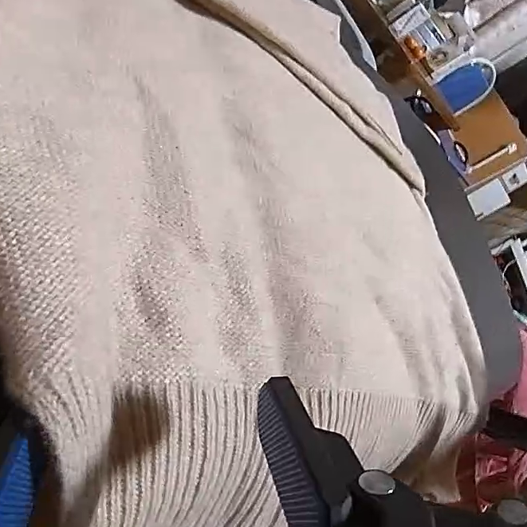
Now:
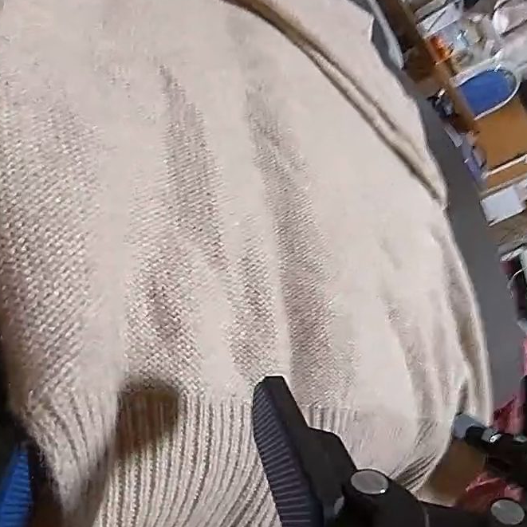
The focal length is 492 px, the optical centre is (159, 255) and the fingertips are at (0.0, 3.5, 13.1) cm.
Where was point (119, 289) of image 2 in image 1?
[107, 283]
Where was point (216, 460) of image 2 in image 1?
[214, 445]
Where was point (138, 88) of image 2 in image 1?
[114, 96]
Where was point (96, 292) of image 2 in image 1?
[84, 282]
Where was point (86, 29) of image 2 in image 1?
[61, 44]
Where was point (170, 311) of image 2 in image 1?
[156, 302]
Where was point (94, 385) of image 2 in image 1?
[89, 368]
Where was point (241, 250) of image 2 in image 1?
[220, 244]
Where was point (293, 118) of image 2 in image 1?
[268, 119]
